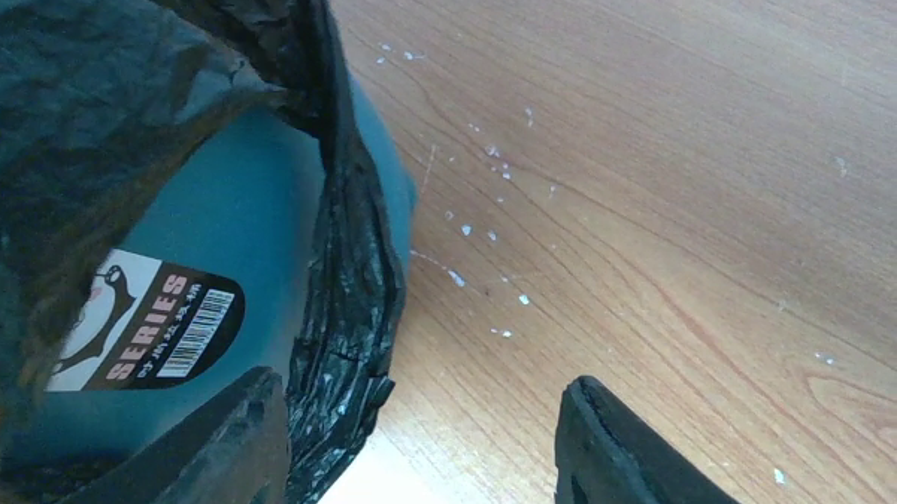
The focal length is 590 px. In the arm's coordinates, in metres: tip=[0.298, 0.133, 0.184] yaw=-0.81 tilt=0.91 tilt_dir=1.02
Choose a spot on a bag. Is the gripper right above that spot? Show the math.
Bag: pixel (76, 66)
Going straight down, the gripper lands at: (558, 417)
Gap right in the picture ≈ -0.048 m
Gap up in the picture ≈ 0.051 m
Picture right, in the arm's axes = (cos(yaw), sin(yaw)) = (cos(-0.81), sin(-0.81)) = (0.689, -0.724)
Picture up, in the arm's axes = (-sin(yaw), cos(yaw)) = (0.724, 0.689)
Move = gap right * picture right + gap up * picture up = -0.048 * (0.689, -0.724) + 0.051 * (0.724, 0.689) = (0.004, 0.070) m
Target = tip + move = (0.298, 0.133) + (0.004, 0.070) = (0.302, 0.203) m
Length of the move = sqrt(0.004^2 + 0.070^2) = 0.070 m
Lined up (within 0.02 m)? 0.070 >= 0.02, so no
